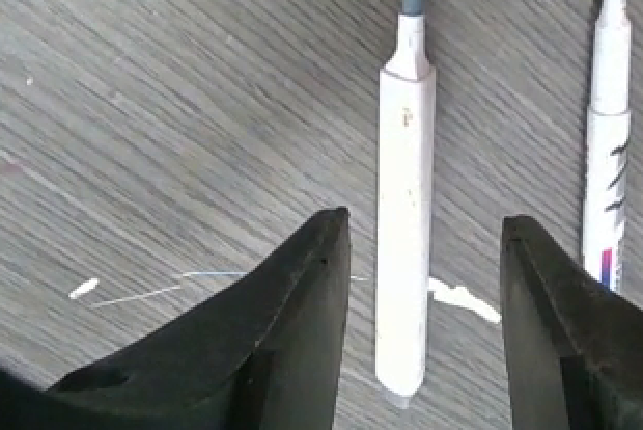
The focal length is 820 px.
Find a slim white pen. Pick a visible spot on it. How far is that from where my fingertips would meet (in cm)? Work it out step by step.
Where the fingertips would meet: pixel (422, 230), depth ≈ 14.9 cm
Slim white pen: pixel (407, 75), depth ≈ 18.0 cm
Ahead = object depth - fingertip depth = 18.0 - 14.9 = 3.1 cm
Right of the fingertips ≈ -0.4 cm
Down from the fingertips ≈ -3.0 cm
Distance = sqrt(ahead^2 + right^2 + down^2) = sqrt(3.1^2 + (-0.4)^2 + (-3.0)^2) = 4.3 cm
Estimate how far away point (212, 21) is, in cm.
17.5
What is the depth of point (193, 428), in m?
0.053
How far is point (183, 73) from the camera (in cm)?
17.9
